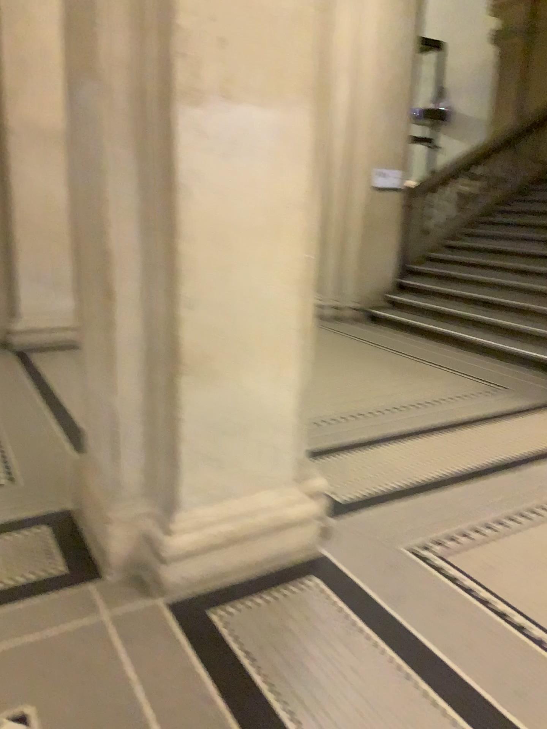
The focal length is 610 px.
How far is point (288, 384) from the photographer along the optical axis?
2.40 meters

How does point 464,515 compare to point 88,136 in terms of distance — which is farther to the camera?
point 464,515

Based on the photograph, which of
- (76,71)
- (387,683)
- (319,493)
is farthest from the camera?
(319,493)

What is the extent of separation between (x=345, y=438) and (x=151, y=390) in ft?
5.80

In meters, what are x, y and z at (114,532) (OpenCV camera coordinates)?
(-0.62, 0.69, 2.38)

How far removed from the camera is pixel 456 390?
4.87m

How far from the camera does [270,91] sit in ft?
6.81

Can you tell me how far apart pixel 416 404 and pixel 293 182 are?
2685 millimetres

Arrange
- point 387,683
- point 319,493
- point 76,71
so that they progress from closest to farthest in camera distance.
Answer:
point 387,683 < point 76,71 < point 319,493

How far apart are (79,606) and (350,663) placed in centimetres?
98

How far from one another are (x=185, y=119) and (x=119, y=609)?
1714 mm

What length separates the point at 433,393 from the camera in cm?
478

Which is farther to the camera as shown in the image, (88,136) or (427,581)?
(427,581)

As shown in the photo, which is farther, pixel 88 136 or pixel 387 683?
pixel 88 136

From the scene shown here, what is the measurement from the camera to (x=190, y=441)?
225 centimetres

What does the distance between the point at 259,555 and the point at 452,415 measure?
92.6 inches

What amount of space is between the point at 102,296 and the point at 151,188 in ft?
1.38

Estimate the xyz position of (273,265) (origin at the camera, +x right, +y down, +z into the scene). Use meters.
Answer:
(0.00, -0.34, 2.24)

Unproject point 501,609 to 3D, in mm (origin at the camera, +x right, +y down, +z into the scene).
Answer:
(841, 929, 2227)

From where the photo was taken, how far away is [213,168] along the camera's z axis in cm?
204

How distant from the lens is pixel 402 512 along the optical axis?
9.58 ft

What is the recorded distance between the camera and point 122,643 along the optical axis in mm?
2016

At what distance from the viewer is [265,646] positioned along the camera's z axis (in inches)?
79.7
